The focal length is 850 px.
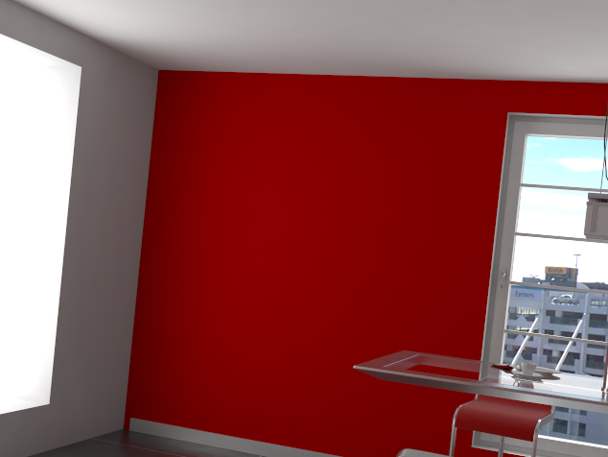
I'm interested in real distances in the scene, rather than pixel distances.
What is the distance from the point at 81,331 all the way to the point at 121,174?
1.10m

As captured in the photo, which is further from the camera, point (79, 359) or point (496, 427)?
point (79, 359)

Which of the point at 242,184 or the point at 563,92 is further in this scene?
the point at 242,184

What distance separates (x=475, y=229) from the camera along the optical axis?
5338 millimetres

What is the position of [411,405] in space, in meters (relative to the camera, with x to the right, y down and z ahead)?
(0.69, 1.14, 5.40)

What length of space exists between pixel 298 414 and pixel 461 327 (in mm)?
1252

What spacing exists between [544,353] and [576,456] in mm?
658

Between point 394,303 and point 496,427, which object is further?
point 394,303

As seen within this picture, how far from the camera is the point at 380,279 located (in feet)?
18.1

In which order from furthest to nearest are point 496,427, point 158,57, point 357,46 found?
1. point 158,57
2. point 357,46
3. point 496,427

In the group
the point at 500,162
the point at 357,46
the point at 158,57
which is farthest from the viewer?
the point at 158,57

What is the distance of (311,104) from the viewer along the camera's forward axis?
578 centimetres

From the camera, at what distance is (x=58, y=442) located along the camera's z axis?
5397 mm

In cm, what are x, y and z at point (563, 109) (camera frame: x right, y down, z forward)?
(158, -72, 520)

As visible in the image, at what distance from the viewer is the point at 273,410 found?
18.8ft

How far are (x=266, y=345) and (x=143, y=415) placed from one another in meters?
1.09

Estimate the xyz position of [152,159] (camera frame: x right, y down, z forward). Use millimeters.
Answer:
(-1084, -490, 6167)

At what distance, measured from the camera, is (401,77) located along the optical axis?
557cm

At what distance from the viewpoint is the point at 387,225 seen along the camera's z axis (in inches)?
218

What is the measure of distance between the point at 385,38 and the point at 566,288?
6.29 feet

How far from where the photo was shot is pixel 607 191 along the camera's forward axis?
5.19m

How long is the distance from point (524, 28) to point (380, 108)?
1.53m

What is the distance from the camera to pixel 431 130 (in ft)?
18.0
